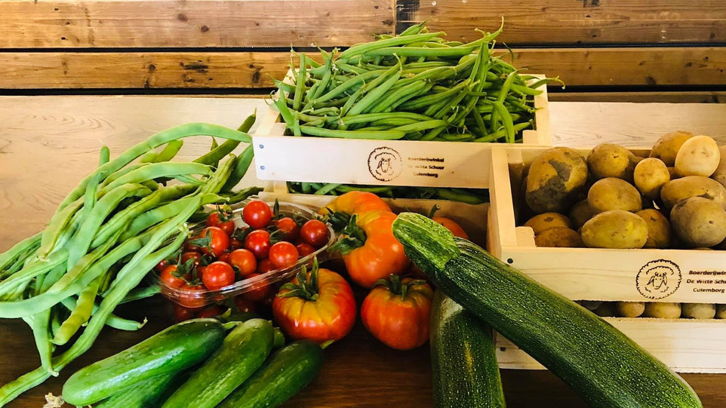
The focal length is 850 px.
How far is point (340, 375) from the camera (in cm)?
79.4
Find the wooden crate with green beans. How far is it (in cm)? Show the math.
Pixel: (398, 118)
Edges: (254, 137), (546, 96)
Size in pixels = √((546 - 254)² + (137 - 96)²) = 295 px
True size ≈ 34.2 cm
Distance = focal length · true size / size in pixels = 850 · 34.2 / 295 = 98.5 cm
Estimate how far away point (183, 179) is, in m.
0.906
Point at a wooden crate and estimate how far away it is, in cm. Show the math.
Pixel: (381, 156)
Edges: (256, 158), (549, 143)
Size in pixels = √((549 - 256)² + (158 - 143)²) = 293 px
True size ≈ 33.0 cm
Distance = focal length · true size / size in pixels = 850 · 33.0 / 293 = 95.7 cm
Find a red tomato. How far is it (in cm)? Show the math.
Pixel: (315, 307)
Edges: (273, 311), (355, 302)
Size in pixels = √((355 - 273)² + (311 - 302)²) = 82 px
True size ≈ 7.8 cm
Distance = focal length · true size / size in pixels = 850 · 7.8 / 82 = 80.9 cm
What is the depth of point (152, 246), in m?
0.814
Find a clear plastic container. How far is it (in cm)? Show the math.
Pixel: (247, 283)
Edges: (170, 299), (330, 226)
Size in pixels = √((330 - 170)² + (299 - 226)²) = 176 px
True size ≈ 16.8 cm
Distance = focal length · true size / size in pixels = 850 · 16.8 / 176 = 81.1 cm
